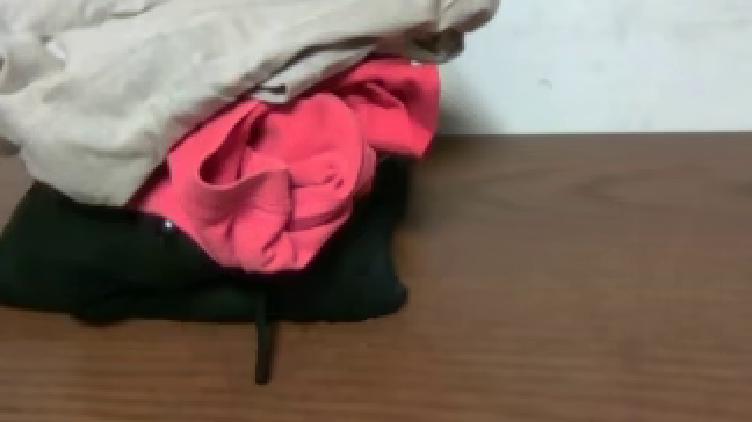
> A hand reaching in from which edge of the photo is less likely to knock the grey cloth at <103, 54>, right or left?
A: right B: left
A
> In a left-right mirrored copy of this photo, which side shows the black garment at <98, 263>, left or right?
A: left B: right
B
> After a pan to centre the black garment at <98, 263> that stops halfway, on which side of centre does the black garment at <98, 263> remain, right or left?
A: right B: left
B
